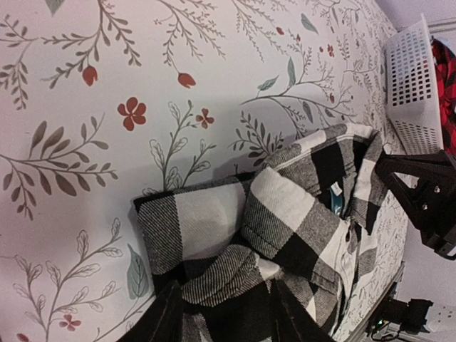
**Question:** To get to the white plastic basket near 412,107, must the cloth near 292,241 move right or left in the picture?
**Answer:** right

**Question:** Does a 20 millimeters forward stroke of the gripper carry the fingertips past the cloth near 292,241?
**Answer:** no

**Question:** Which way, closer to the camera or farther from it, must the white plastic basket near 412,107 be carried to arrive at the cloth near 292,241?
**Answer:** closer

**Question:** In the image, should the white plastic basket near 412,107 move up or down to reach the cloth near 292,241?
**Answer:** down

